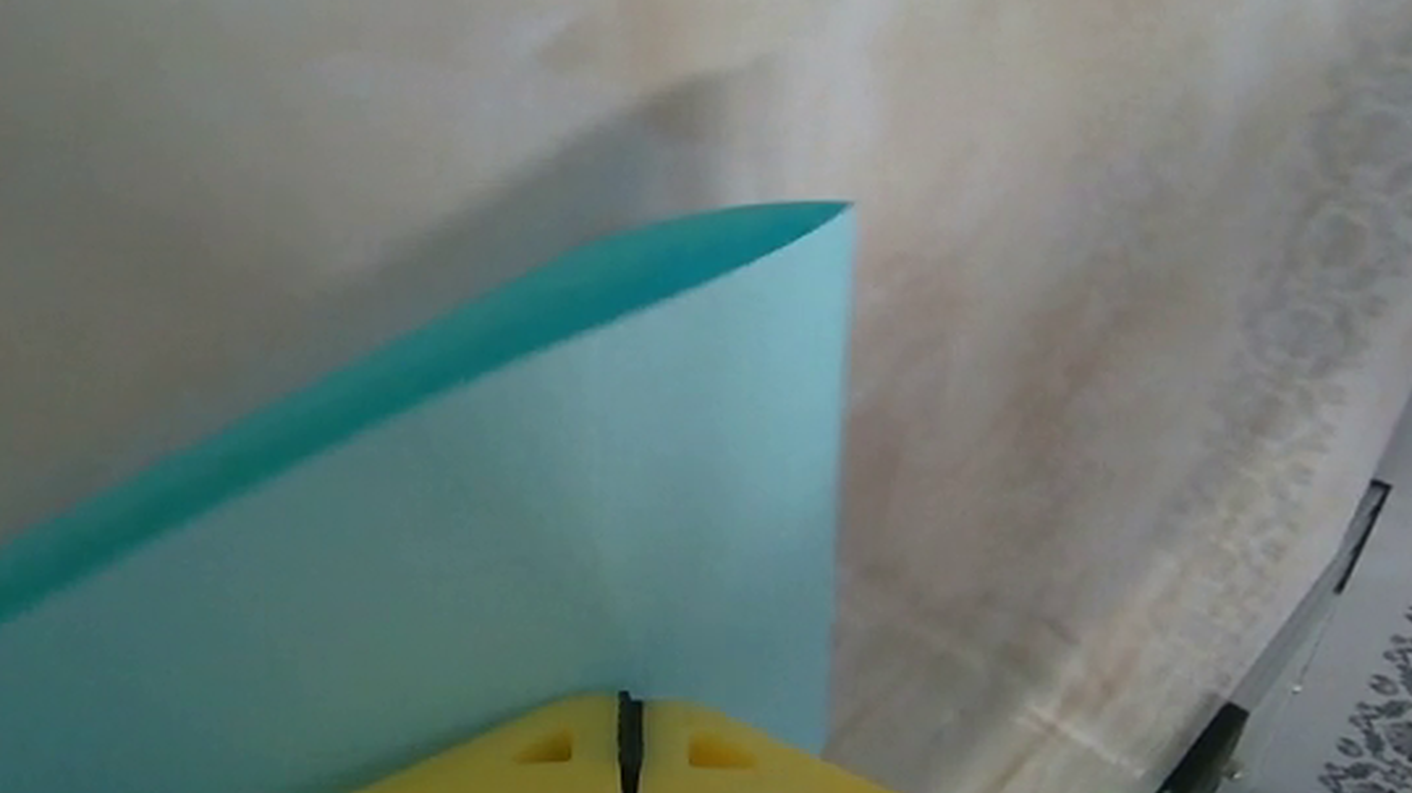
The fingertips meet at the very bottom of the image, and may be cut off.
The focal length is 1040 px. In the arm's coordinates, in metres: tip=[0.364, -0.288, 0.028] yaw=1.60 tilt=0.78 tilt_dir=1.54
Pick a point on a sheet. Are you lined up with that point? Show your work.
Sheet: pixel (593, 503)
Going straight down, the gripper lands at: (551, 688)
Error right in the image: about -0.001 m
Error up in the image: about 0.026 m
Image right, in the arm's axes = (cos(yaw), sin(yaw)) = (cos(1.60), sin(1.60)) = (-0.029, 1.000)
Image up, in the arm's axes = (-sin(yaw), cos(yaw)) = (-1.000, -0.029)
Move = error right * image right + error up * image up = -0.001 * (-0.029, 1.000) + 0.026 * (-1.000, -0.029) = (-0.026, -0.002) m
Goal = tip + move = (0.364, -0.288) + (-0.026, -0.002) = (0.338, -0.290) m
Distance to move = sqrt((-0.026)^2 + (-0.002)^2) = 0.026 m
Lined up (within 0.02 m)? 0.026 >= 0.02, so no
